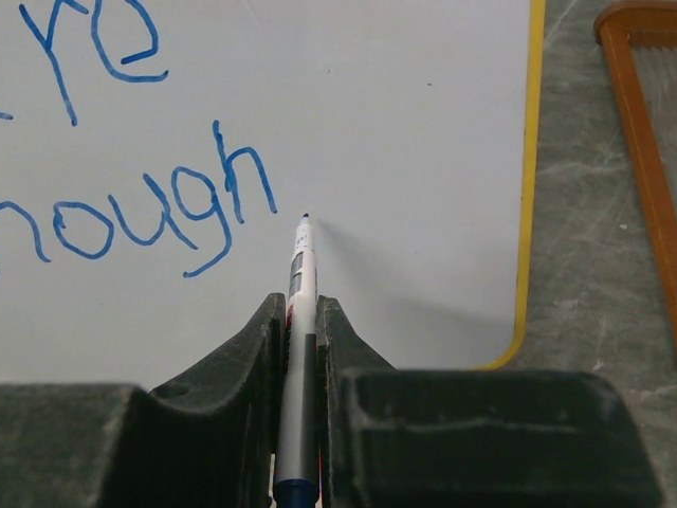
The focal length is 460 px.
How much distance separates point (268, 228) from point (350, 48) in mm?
87

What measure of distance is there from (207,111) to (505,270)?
16.6 cm

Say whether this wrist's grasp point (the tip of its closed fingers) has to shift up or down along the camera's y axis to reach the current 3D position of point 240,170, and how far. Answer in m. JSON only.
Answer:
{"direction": "up", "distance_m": 0.055}

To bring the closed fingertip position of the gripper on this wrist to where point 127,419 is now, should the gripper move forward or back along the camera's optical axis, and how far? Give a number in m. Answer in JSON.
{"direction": "back", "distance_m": 0.111}

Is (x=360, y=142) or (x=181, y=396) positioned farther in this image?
(x=360, y=142)

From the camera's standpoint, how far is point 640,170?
35.7 cm

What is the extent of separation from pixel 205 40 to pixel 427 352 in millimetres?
195

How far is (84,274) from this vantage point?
21.8 centimetres

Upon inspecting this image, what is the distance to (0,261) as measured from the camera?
21.0 centimetres

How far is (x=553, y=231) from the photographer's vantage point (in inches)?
14.04

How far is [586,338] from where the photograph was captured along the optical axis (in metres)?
0.322

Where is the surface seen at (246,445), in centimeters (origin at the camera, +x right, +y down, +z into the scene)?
(-1.5, 3.1, 7.3)

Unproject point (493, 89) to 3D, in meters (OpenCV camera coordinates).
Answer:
(0.066, -0.071, 0.198)

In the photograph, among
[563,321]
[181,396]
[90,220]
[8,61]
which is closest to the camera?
[181,396]

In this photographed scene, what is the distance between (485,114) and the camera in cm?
20.3

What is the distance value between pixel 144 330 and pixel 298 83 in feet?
0.483

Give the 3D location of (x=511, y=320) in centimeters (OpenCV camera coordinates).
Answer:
(9.7, 3.7, 26.1)

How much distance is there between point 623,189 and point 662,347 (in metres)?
0.128

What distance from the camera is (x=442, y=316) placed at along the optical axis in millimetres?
254

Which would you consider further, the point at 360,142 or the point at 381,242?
the point at 381,242

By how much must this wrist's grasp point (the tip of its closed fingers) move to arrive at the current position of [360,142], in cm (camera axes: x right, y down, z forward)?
(2.0, -6.7, 5.4)

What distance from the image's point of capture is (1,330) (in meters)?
0.226

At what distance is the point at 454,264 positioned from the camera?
23.8 centimetres

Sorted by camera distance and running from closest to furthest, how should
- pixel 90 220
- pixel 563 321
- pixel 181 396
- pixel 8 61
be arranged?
1. pixel 181 396
2. pixel 8 61
3. pixel 90 220
4. pixel 563 321

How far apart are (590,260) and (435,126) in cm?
21.3

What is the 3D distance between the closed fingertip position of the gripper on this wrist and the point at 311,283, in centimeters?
1.1

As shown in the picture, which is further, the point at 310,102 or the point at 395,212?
the point at 395,212
